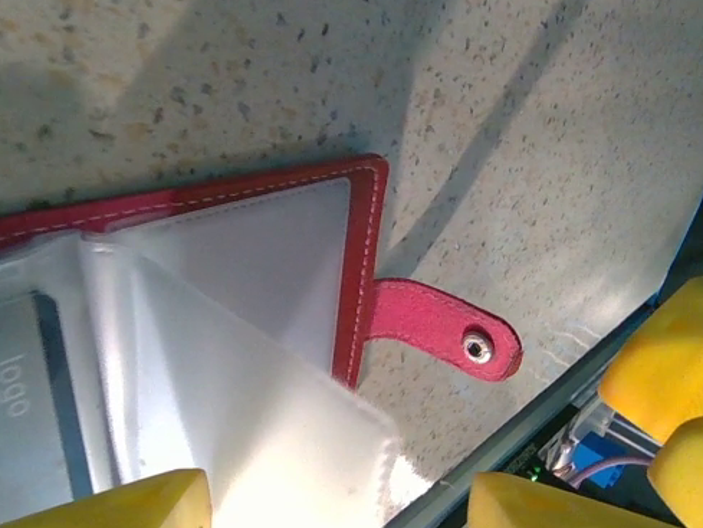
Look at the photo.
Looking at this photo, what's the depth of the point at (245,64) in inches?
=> Looks like 4.2 inches.
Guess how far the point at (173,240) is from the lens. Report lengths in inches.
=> 4.1 inches or so.
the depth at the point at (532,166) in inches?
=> Somewhere near 8.6 inches.
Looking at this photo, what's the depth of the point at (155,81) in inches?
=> 3.7 inches.
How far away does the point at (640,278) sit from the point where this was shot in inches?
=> That's 18.3 inches.
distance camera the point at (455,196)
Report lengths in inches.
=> Somewhere near 7.3 inches.
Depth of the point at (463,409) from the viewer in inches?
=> 10.9 inches, roughly.
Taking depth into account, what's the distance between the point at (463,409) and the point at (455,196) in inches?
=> About 5.3 inches.
